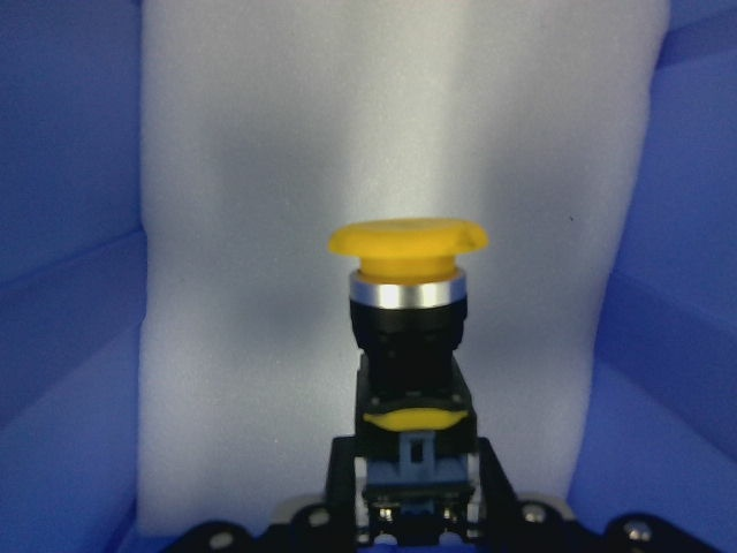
Query: Advising a photographer using on-camera flash on two matching objects: which risks being underexposed, the white foam or the yellow button located at <400, 250>?
1: the yellow button
2: the white foam
Result: 2: the white foam
Query: If the blue bin located at <73, 239> gets towed away from the middle of the image, which side goes last, left or right?
1: right
2: left
Result: 1: right
Query: Which of the white foam or the yellow button located at <400, 250> could the wrist camera touch with a shorter straight move?
1: the yellow button
2: the white foam
Result: 1: the yellow button
Query: Suppose a robot must pull the blue bin located at <73, 239>, not push it, so it ends up further off-centre in the image. Which side of the blue bin located at <73, 239> should the gripper hold, right or left?
1: left
2: right
Result: 1: left
